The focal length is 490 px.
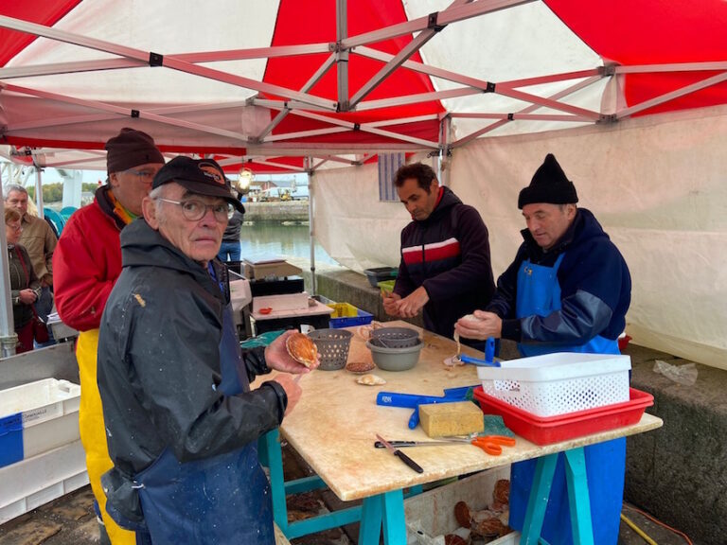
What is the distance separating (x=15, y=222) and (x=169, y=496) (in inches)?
172

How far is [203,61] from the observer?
2896 mm

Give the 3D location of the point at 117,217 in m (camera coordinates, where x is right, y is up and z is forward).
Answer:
(-1.25, 0.28, 2.46)

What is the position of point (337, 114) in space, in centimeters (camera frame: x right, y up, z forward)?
(-24, 144, 443)

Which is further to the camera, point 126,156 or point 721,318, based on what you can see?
point 721,318

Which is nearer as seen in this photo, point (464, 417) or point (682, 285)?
point (464, 417)

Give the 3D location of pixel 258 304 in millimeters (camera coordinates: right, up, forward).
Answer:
(-1018, -309, 4727)

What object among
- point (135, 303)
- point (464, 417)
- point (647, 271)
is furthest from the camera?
point (647, 271)

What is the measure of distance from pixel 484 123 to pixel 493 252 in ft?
4.16

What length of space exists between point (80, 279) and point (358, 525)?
2.17 metres

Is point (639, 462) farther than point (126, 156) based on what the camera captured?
Yes

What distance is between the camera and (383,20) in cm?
349

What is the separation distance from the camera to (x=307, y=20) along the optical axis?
3.45 meters

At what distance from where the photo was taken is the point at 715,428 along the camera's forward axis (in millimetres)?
2740

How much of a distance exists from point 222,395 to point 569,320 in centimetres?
142

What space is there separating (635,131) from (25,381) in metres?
4.87

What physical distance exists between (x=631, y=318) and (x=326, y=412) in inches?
108

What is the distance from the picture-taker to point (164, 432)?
1.31 meters

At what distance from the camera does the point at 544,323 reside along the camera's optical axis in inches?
81.6

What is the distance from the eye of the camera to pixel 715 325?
3029 millimetres

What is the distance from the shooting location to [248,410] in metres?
1.38

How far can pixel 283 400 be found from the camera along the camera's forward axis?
147cm

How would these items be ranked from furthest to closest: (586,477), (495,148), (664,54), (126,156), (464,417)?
(495,148), (664,54), (126,156), (586,477), (464,417)
